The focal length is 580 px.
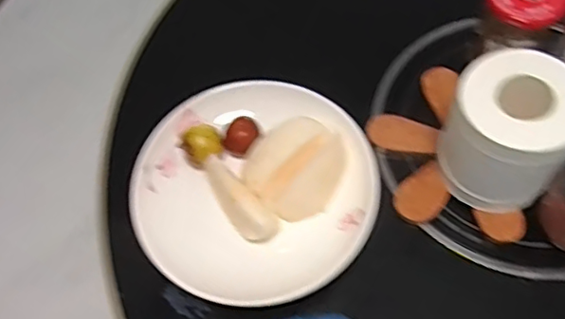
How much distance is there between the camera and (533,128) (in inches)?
16.59

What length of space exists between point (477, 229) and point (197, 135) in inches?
10.14

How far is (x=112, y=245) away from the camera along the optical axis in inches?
20.55

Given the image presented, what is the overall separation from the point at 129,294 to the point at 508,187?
1.089 feet

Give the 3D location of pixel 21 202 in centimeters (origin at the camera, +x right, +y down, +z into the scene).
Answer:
(-27.1, 4.5, 60.1)

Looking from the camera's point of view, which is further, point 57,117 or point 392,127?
point 57,117

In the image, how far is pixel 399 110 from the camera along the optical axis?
1.865ft

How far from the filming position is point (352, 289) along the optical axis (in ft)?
1.690

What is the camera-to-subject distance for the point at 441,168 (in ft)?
1.685

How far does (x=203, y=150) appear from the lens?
51.9 centimetres

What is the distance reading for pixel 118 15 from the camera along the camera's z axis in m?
0.720

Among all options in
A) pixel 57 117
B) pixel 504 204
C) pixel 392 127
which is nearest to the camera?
pixel 504 204

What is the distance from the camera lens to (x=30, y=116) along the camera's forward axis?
0.653 metres

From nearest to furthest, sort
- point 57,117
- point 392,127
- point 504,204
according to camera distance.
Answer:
1. point 504,204
2. point 392,127
3. point 57,117

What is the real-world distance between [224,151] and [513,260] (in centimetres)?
26.7

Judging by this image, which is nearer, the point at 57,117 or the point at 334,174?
the point at 334,174

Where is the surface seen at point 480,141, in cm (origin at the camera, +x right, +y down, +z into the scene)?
(14.4, -1.3, 42.9)

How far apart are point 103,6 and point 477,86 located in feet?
1.608

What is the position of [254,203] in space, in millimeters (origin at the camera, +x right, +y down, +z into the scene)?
(-23, 36, 477)

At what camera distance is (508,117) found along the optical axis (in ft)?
1.400

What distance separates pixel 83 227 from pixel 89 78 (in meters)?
0.183

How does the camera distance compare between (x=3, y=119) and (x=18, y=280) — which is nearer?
(x=18, y=280)

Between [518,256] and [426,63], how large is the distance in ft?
0.670
